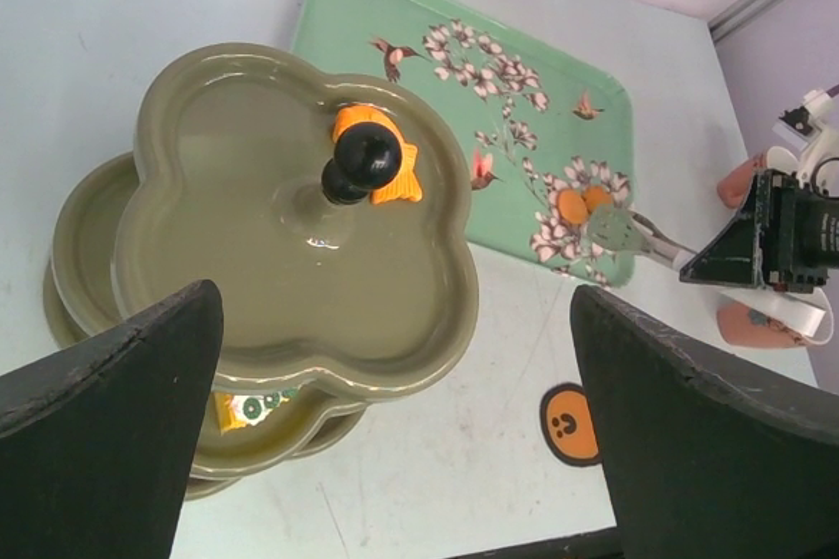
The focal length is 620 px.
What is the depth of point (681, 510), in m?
0.093
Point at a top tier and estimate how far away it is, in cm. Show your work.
Pixel: (343, 277)
Edge pixels: (132, 198), (471, 258)
Size in the image = sqrt((471 - 132)^2 + (258 - 198)^2) = 344 px
Real size: about 17.3 cm
Depth = focal length * real size / size in the image = 620 * 17.3 / 344 = 31.2 cm
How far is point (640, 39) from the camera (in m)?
0.909
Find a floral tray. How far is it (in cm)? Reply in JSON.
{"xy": [537, 112], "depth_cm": 76.4}
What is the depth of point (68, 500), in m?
0.080
